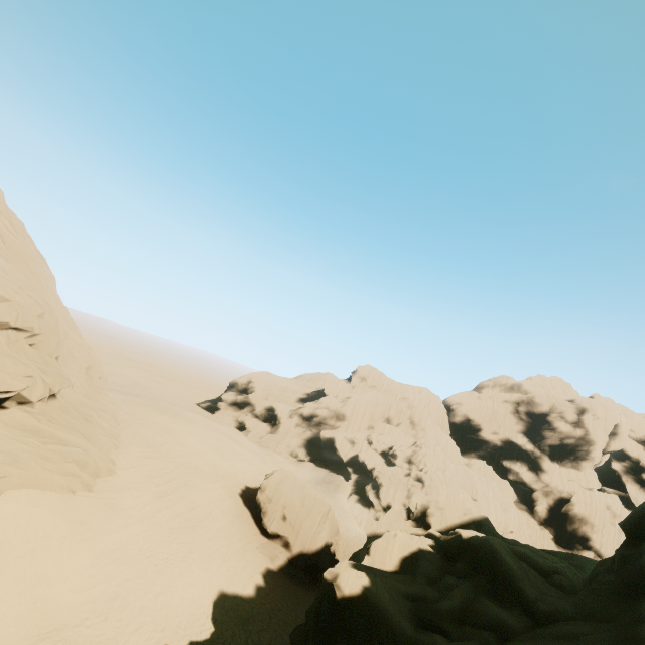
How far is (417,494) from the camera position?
153 ft

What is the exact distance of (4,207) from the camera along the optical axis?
24812 millimetres

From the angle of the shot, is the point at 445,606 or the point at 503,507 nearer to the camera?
the point at 445,606

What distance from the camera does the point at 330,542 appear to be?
30.7m

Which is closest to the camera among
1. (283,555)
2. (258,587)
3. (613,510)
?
(258,587)

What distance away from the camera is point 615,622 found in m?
7.36

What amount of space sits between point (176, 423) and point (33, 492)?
2605cm

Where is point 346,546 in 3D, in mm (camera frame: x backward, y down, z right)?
(-38094, 26487, 2798)

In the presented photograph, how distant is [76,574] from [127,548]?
3.60 meters

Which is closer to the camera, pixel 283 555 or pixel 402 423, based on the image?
pixel 283 555

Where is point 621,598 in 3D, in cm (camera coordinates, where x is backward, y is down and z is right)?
(-830, 709, 769)

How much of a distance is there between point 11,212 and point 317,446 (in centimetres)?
6173

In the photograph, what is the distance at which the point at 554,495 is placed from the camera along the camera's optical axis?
74312mm

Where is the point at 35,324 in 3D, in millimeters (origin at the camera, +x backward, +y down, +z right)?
(-19828, 93, -17628)

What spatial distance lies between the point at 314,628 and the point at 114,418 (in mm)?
30809

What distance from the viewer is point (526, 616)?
30.0ft

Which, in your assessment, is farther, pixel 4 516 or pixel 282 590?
pixel 282 590

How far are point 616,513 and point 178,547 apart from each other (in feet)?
317

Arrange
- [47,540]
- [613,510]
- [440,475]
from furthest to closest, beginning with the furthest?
[613,510]
[440,475]
[47,540]

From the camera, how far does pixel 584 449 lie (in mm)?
78250

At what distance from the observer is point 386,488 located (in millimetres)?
48531

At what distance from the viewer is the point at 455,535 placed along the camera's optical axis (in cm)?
1291

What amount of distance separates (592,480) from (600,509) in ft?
20.4
